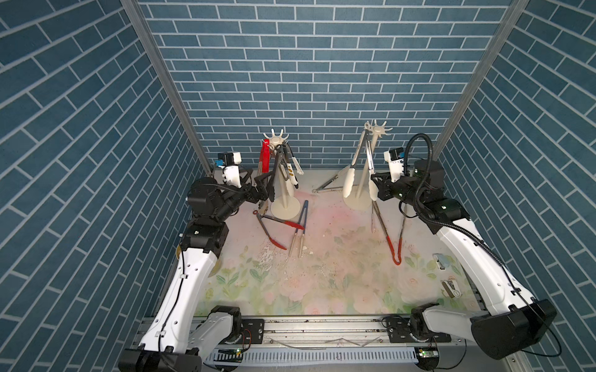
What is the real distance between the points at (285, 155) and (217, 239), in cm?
37.2
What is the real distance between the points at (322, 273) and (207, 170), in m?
0.83
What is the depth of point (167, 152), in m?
0.92
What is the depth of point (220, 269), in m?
0.88
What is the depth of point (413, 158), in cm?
122.3
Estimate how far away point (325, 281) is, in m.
0.86
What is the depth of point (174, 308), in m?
0.41
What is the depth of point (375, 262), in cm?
91.7
